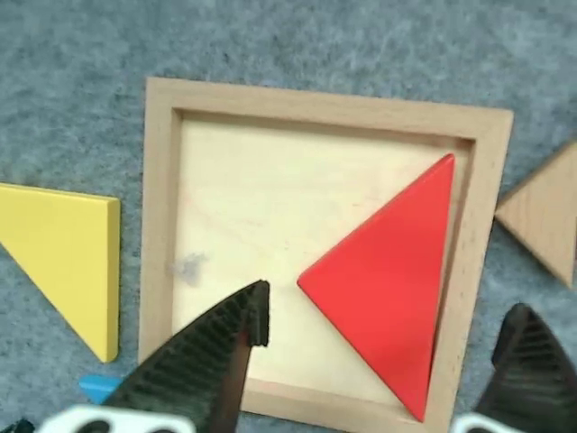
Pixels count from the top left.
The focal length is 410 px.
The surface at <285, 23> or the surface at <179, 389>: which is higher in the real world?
the surface at <179, 389>
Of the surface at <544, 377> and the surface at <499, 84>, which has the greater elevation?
the surface at <544, 377>
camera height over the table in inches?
5.8 inches
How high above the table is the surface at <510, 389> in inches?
2.6 inches
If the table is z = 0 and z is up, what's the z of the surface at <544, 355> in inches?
2.1 inches
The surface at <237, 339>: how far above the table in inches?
2.3 inches
